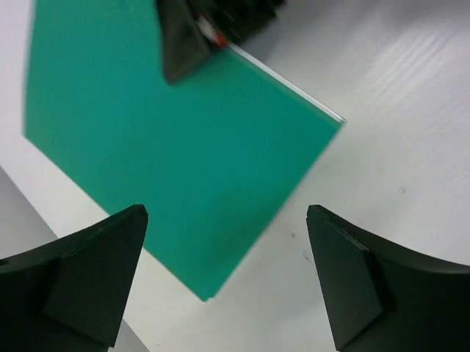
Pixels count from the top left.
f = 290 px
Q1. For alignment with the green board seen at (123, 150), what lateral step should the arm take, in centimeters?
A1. 10.7 cm left.

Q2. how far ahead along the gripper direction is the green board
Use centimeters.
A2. 12.1 cm.

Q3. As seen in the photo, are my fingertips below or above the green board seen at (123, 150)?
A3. Below.

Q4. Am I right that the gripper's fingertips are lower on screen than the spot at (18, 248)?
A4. No.

